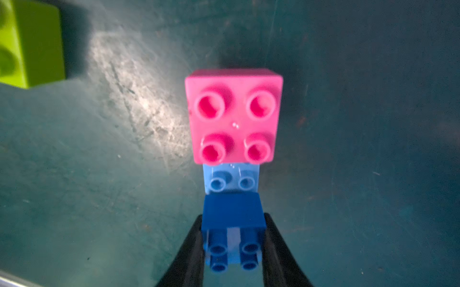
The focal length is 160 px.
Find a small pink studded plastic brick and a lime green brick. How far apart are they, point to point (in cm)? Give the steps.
Small pink studded plastic brick: pixel (233, 98), depth ≈ 5.9 cm
Lime green brick: pixel (40, 67), depth ≈ 7.1 cm
Gap in the image plane ≈ 8.7 cm
Depth gap = 7.1 - 5.9 = 1.2 cm
Straight-line distance = sqrt(gap in the image plane^2 + depth gap^2) = sqrt(8.7^2 + 1.2^2) = 8.8 cm
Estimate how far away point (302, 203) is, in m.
0.13
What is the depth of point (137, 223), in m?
0.13
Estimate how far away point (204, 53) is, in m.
0.08
